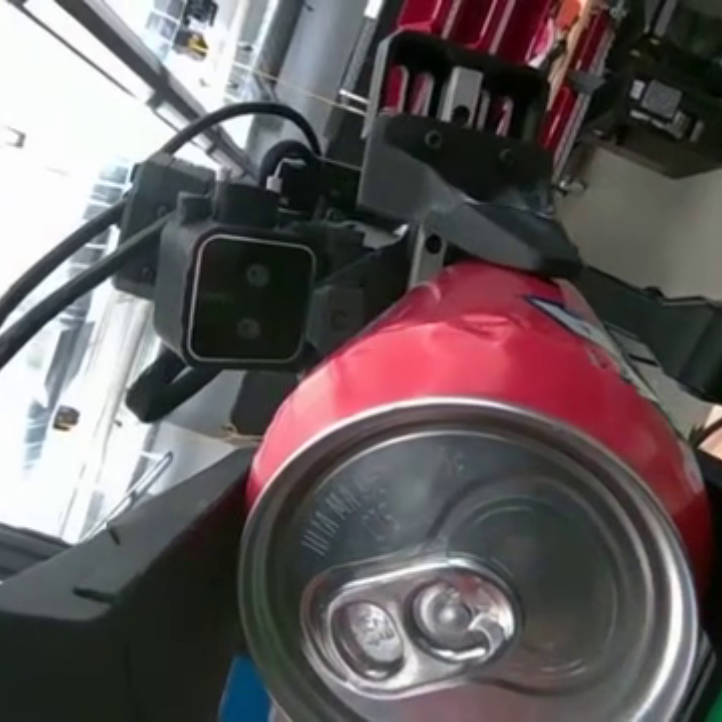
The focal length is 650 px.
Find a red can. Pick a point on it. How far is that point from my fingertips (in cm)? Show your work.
Where the fingertips would meet: at (460, 474), depth ≈ 10.9 cm
Red can: at (472, 564), depth ≈ 7.7 cm
Ahead = object depth - fingertip depth = 7.7 - 10.9 = -3.2 cm
Right of the fingertips ≈ -0.2 cm
Down from the fingertips ≈ 0.5 cm
Straight-line distance = √(ahead² + right² + down²) = √((-3.2)² + (-0.2)² + 0.5²) = 3.2 cm
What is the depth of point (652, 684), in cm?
7.7
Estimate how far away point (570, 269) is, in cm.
14.5
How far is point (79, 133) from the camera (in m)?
3.555
